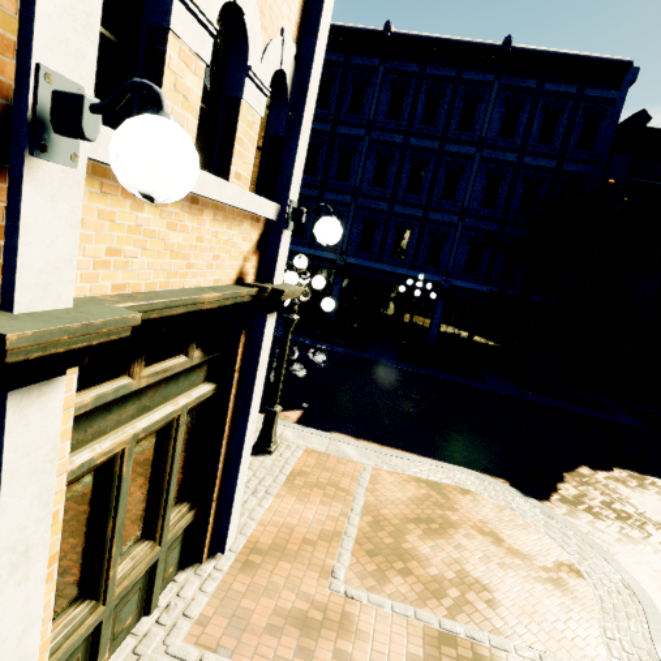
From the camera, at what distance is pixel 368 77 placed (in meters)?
18.6

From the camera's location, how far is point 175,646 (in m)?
3.99

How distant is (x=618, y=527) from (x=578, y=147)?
15683 millimetres

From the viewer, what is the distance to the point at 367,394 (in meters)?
12.8

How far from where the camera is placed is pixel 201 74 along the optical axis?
2712mm

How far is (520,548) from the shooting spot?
6.73 metres

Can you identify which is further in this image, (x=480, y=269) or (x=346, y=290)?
(x=346, y=290)

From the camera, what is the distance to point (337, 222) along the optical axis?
173 inches

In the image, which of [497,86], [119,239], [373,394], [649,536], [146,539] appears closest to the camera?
[119,239]

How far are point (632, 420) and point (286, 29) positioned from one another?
1789 cm

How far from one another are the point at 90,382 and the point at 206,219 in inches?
55.7

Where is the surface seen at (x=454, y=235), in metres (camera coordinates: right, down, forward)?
(5.62, -4.33, 18.76)

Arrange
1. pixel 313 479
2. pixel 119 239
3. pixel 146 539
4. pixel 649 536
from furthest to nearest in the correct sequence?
pixel 649 536 → pixel 313 479 → pixel 146 539 → pixel 119 239

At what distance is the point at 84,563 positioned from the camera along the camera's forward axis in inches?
127

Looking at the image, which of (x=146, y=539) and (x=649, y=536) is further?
(x=649, y=536)

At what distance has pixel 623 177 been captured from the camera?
54.5 feet

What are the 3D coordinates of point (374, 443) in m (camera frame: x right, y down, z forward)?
(1.01, 2.56, 9.48)

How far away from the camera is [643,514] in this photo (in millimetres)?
8751

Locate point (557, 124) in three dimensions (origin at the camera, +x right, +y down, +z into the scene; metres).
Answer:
(9.63, -8.75, 17.41)

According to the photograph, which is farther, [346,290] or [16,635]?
[346,290]

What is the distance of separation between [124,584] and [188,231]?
3039 mm

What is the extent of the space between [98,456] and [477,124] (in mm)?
19859

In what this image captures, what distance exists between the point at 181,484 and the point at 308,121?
13.5ft
